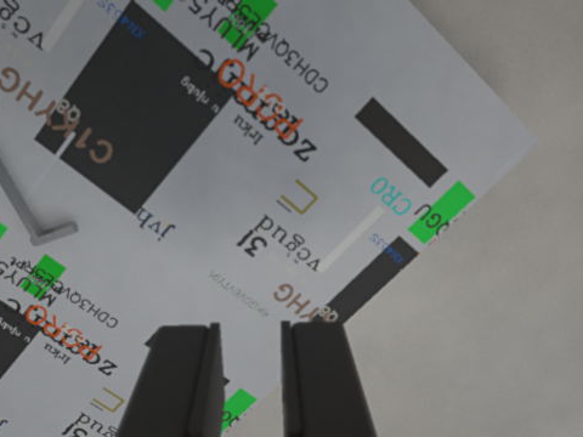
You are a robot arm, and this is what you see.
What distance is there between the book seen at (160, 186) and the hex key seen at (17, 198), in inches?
1.6 in

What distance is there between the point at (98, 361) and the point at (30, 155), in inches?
2.8 in

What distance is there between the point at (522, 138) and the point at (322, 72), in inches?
2.4 in

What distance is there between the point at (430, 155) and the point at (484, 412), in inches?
5.3 in

